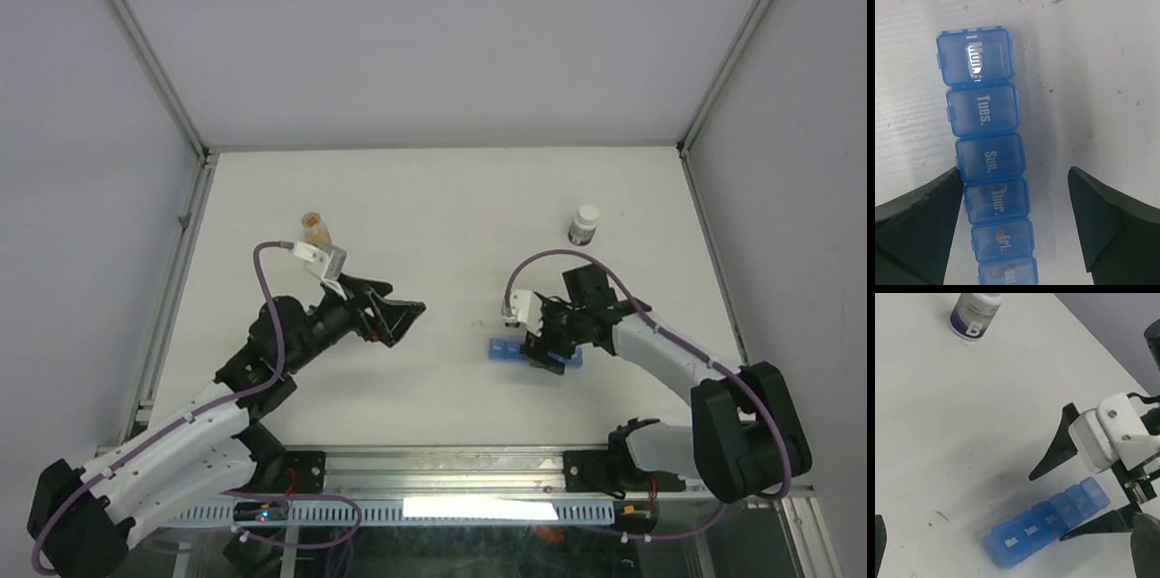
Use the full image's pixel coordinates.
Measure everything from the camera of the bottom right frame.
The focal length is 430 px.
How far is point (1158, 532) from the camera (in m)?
0.122
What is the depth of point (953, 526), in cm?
40.2
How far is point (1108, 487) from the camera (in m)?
0.542
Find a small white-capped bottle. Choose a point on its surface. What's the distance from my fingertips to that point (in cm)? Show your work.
Where the fingertips would meet: pixel (1004, 523), depth ≈ 14.9 cm
Small white-capped bottle: pixel (978, 303), depth ≈ 52.7 cm
Forward = object depth − fingertip depth = 52.7 − 14.9 = 37.8 cm
Right of the fingertips ≈ -3.2 cm
Down from the fingertips ≈ -22.5 cm
Total distance = √(forward² + right² + down²) = √(37.8² + (-3.2)² + (-22.5)²) = 44.1 cm
